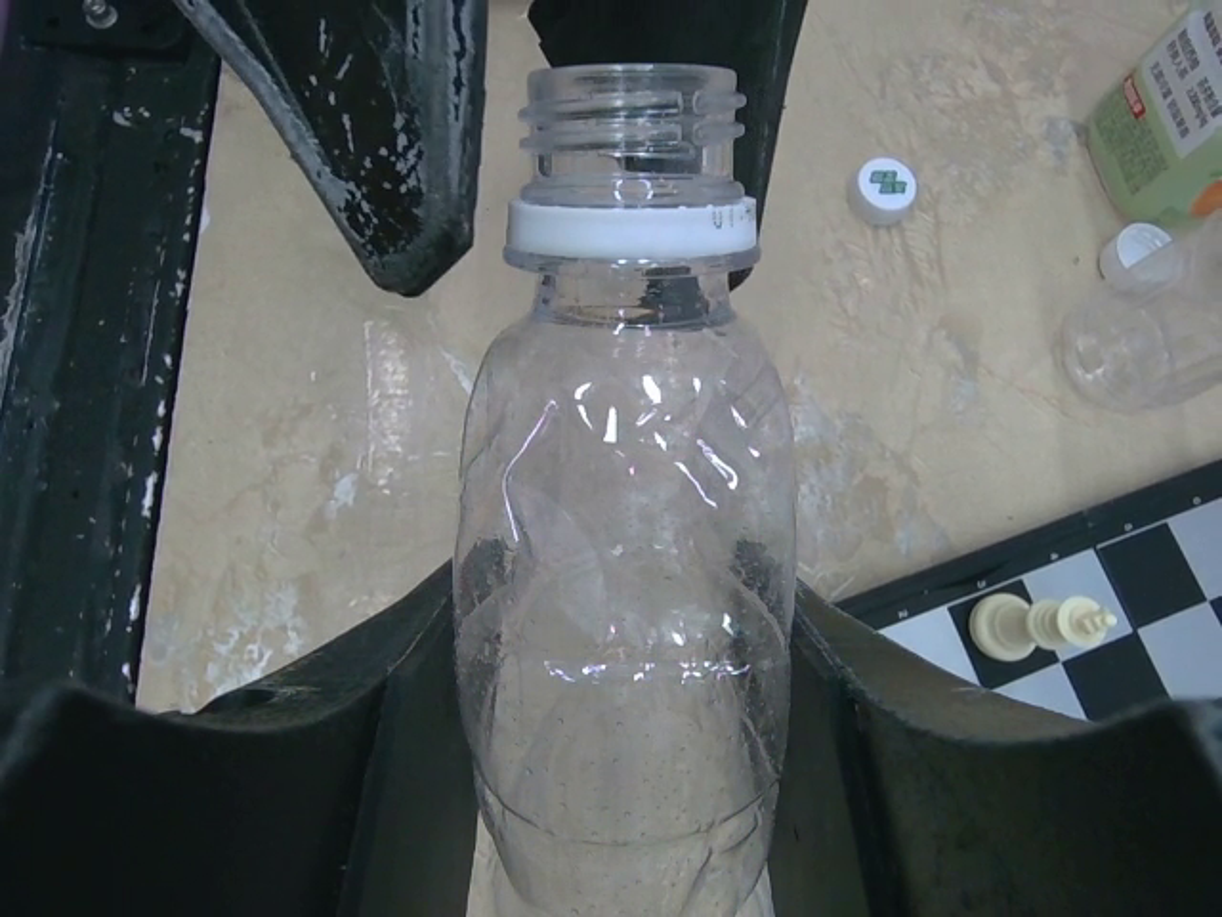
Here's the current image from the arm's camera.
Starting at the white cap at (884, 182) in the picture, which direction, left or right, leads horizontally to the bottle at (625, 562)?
left
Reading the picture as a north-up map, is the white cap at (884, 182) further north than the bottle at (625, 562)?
yes
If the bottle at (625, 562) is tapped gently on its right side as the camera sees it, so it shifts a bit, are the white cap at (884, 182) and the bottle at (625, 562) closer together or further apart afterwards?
further apart
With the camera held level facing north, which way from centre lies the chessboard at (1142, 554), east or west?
east
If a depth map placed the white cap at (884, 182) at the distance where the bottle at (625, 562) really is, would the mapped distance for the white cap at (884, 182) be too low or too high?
too low
